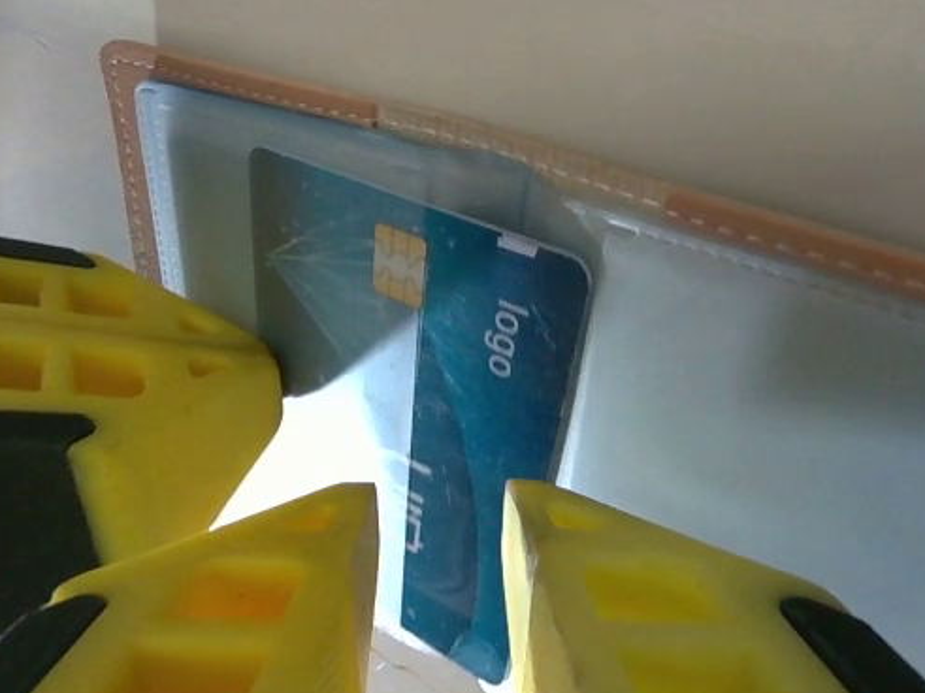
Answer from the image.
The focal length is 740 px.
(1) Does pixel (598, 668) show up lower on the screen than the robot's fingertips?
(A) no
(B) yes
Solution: (B)
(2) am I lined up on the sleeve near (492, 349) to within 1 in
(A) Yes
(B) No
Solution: (A)
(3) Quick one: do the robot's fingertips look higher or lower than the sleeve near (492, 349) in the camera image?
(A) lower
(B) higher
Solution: (A)
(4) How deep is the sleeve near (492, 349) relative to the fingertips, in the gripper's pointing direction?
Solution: 0.020 m
